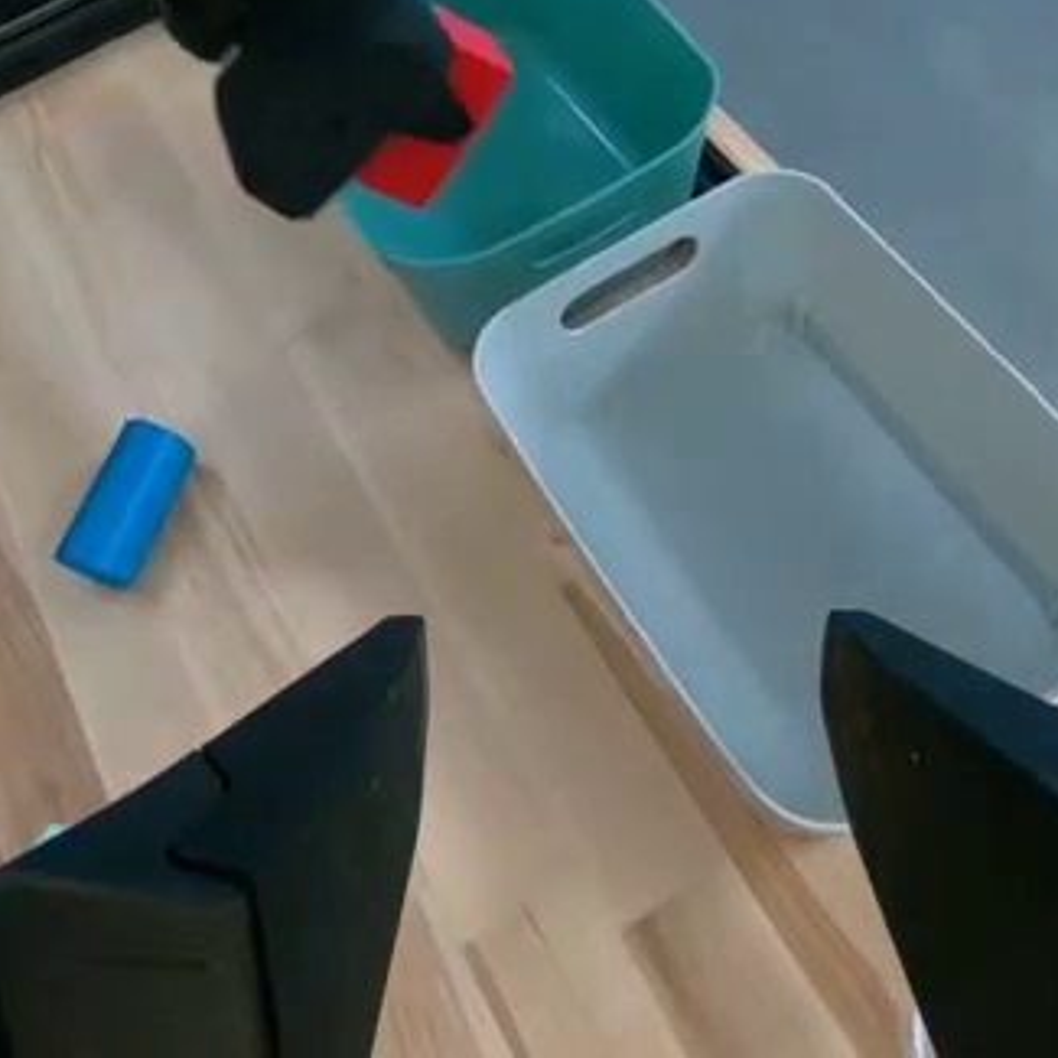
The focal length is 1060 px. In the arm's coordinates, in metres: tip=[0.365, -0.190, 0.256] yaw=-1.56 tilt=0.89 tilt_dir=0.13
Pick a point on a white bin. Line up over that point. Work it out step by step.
White bin: pixel (795, 454)
Where the gripper would land: (686, 942)
Offset right in the picture ≈ 0.053 m
Offset up in the picture ≈ 0.172 m
Picture right, in the arm's axes = (cos(yaw), sin(yaw)) = (cos(-1.56), sin(-1.56)) = (0.011, -1.000)
Picture up, in the arm's axes = (-sin(yaw), cos(yaw)) = (1.000, 0.011)
Move = offset right × picture right + offset up × picture up = 0.053 × (0.011, -1.000) + 0.172 × (1.000, 0.011) = (0.173, -0.051) m
New position = tip + move = (0.365, -0.190) + (0.173, -0.051) = (0.538, -0.241) m
Length of the move = √(0.173² + (-0.051)²) = 0.180 m
Lined up already (within 0.02 m)? 0.180 ≥ 0.02, so no
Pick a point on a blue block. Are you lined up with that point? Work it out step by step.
Blue block: pixel (109, 542)
Where the gripper would land: (686, 942)
Offset right in the picture ≈ -0.209 m
Offset up in the picture ≈ 0.137 m
Picture right, in the arm's axes = (cos(yaw), sin(yaw)) = (cos(-1.56), sin(-1.56)) = (0.011, -1.000)
Picture up, in the arm's axes = (-sin(yaw), cos(yaw)) = (1.000, 0.011)
Move = offset right × picture right + offset up × picture up = -0.209 × (0.011, -1.000) + 0.137 × (1.000, 0.011) = (0.135, 0.211) m
New position = tip + move = (0.365, -0.190) + (0.135, 0.211) = (0.500, 0.021) m
Length of the move = √(0.135² + 0.211²) = 0.250 m
Lined up (within 0.02 m)? 0.250 ≥ 0.02, so no
